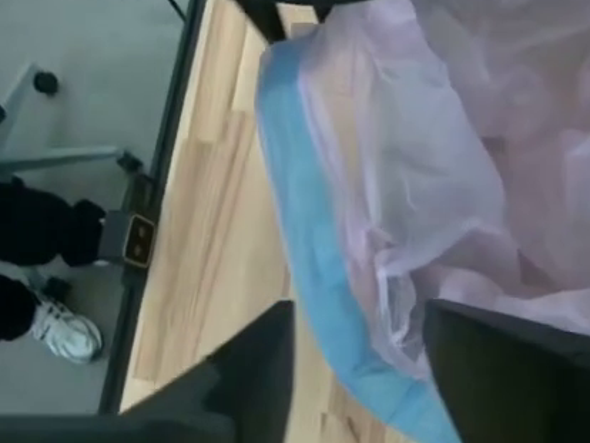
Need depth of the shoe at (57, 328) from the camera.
113.1 cm
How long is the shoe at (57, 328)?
17.6 cm
